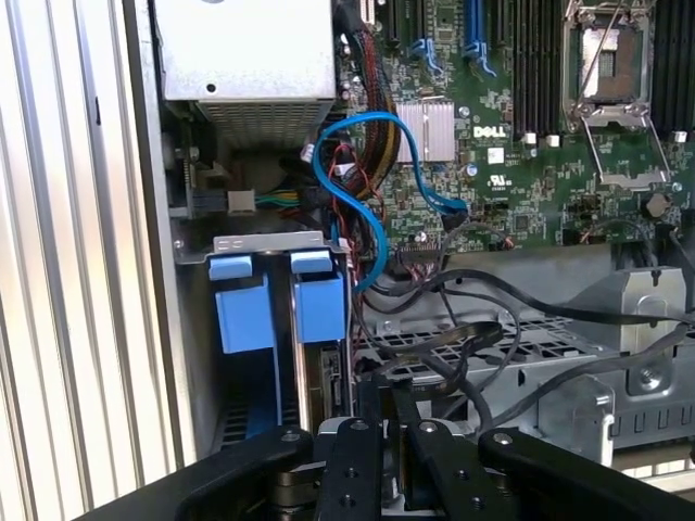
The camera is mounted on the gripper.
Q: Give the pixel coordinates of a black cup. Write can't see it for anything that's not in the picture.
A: can't see it
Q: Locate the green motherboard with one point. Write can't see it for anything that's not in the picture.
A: (512, 164)
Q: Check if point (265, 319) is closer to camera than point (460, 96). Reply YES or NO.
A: YES.
